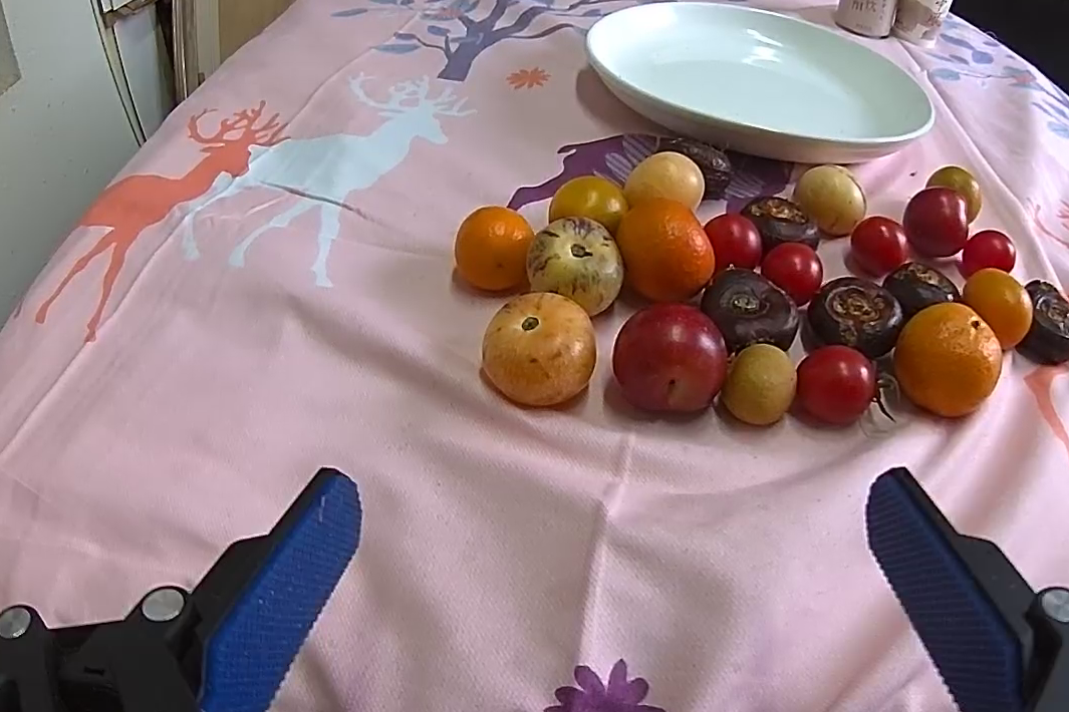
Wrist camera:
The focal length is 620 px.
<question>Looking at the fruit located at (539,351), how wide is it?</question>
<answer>roughly 4.1 cm</answer>
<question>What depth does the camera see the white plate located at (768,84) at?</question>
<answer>roughly 45.0 cm</answer>
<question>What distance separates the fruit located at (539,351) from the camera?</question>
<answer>roughly 21.6 cm</answer>
